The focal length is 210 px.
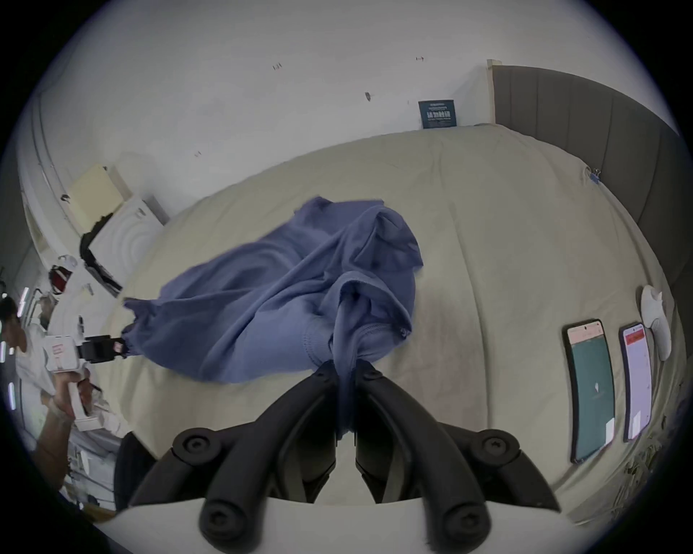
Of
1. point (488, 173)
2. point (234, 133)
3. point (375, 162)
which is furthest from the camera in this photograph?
point (234, 133)

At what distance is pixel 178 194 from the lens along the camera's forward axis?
1037mm

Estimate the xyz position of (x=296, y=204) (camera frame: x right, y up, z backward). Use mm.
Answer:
(-119, 173, -457)

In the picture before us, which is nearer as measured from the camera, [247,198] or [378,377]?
[378,377]

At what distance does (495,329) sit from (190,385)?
0.43 meters

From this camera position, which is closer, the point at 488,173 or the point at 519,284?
the point at 519,284

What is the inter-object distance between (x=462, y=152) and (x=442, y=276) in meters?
0.42

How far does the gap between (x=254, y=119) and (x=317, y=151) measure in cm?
39.0

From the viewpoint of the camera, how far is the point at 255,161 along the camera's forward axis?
0.92 meters

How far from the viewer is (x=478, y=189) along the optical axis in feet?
1.02

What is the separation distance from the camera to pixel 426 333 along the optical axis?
0.661ft

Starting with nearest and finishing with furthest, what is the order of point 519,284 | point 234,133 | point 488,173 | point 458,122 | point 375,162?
point 519,284 → point 488,173 → point 375,162 → point 458,122 → point 234,133

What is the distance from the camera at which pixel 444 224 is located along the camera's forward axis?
28.2 cm

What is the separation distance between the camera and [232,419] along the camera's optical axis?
0.19 meters

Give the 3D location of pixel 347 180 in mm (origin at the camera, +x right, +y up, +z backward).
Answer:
(2, 238, -466)

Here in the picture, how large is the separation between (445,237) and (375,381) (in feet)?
0.81

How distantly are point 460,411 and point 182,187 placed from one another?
1664 mm

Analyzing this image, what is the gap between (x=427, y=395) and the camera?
0.16m

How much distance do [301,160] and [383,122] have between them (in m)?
0.43

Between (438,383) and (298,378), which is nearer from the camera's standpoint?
(438,383)

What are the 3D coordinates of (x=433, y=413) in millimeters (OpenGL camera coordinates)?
(80, -126, -152)

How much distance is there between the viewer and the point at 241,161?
914 mm

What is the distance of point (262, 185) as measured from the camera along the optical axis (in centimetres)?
67.0
